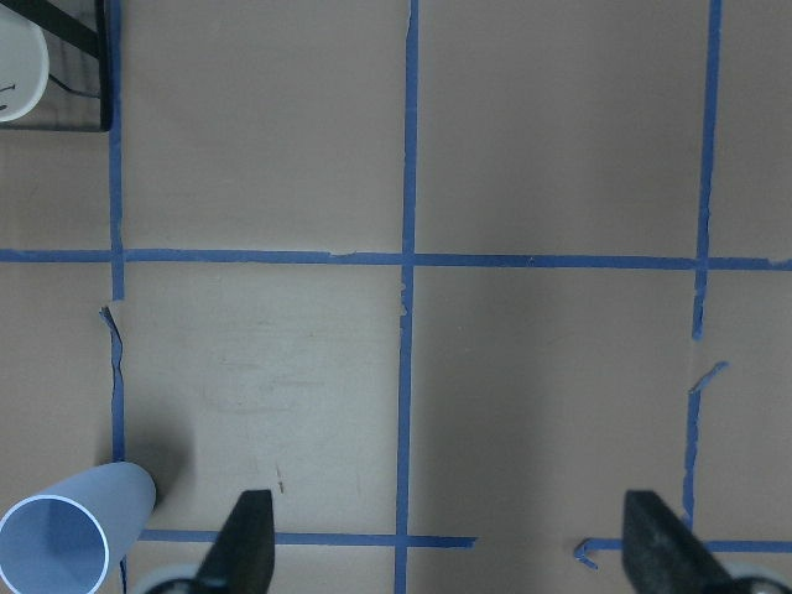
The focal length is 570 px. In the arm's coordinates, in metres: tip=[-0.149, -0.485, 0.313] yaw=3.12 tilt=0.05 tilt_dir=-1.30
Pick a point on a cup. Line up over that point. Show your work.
Cup: pixel (69, 532)
Where the gripper would land: (420, 346)
Offset right in the image ≈ -0.274 m
Offset up in the image ≈ -0.138 m
Image right, in the arm's axes = (cos(yaw), sin(yaw)) = (cos(3.12), sin(3.12)) = (-1.000, 0.022)
Image up, in the arm's axes = (-sin(yaw), cos(yaw)) = (-0.022, -1.000)
Move = offset right × image right + offset up × image up = -0.274 × (-1.000, 0.022) + (-0.138) × (-0.022, -1.000) = (0.277, 0.132) m
Target = tip + move = (-0.149, -0.485) + (0.277, 0.132) = (0.128, -0.353) m
Length of the move = √(0.277² + 0.132²) = 0.307 m
Already lined up (within 0.02 m)? 0.307 ≥ 0.02, so no
